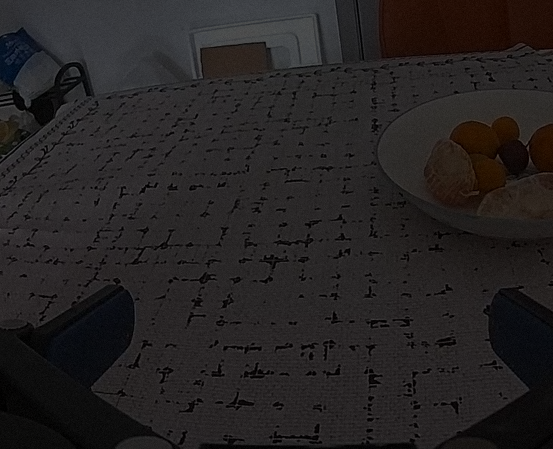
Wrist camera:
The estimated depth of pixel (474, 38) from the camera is eight hundred thirty-eight millimetres.
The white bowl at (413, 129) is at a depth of four hundred twenty-seven millimetres.
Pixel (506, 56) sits six hundred twelve millimetres from the camera.
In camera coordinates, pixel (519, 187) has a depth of three hundred forty-six millimetres.
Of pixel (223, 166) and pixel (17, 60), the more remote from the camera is pixel (17, 60).
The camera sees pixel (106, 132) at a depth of six hundred twenty millimetres.
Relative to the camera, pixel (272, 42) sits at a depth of one thousand eight hundred forty-two millimetres.
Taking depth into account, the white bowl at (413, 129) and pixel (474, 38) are five hundred eighteen millimetres apart.
